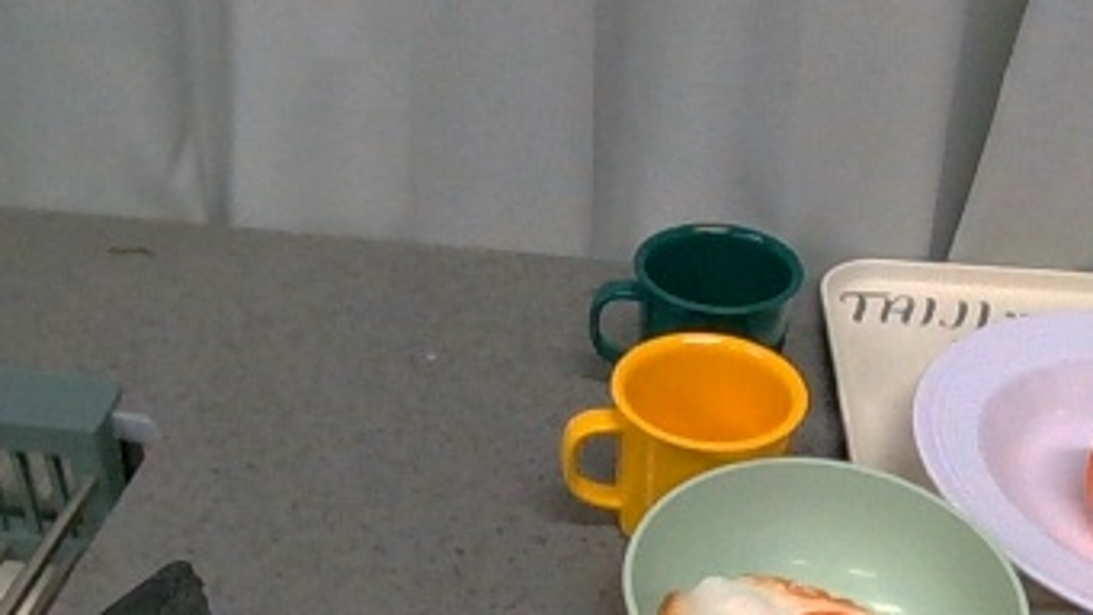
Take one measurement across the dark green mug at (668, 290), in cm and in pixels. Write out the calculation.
True size ~ 9.4 cm
Opposite edges: (594, 297), (802, 280)
Size in pixels = sqrt((802 - 594)**2 + (297 - 280)**2) = 209 px
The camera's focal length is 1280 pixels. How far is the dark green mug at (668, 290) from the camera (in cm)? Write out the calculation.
Depth = focal length * true size / size in pixels = 1280 * 9.4 / 209 = 57.6 cm
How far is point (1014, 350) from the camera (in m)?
0.61
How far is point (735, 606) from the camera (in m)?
0.46
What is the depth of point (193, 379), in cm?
60.8
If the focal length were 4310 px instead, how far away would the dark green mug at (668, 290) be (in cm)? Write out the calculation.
Depth = focal length * true size / size in pixels = 4310 * 9.4 / 209 = 193.8 cm
